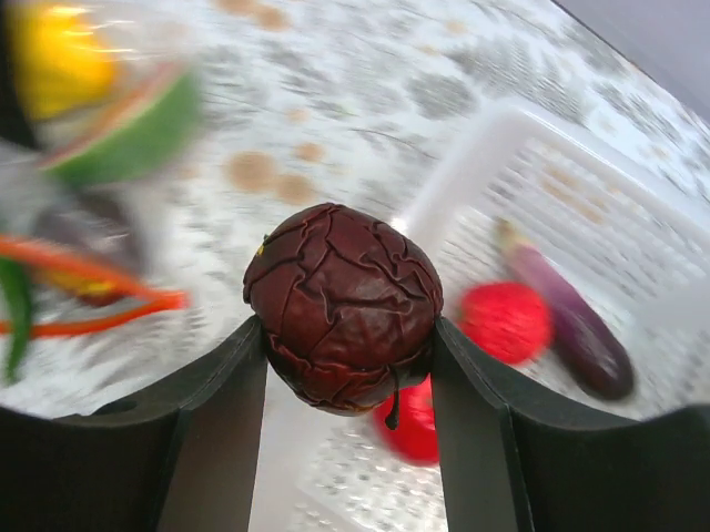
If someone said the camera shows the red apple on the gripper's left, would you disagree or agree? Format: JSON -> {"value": "disagree"}
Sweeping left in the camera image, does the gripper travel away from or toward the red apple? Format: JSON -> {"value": "away from"}
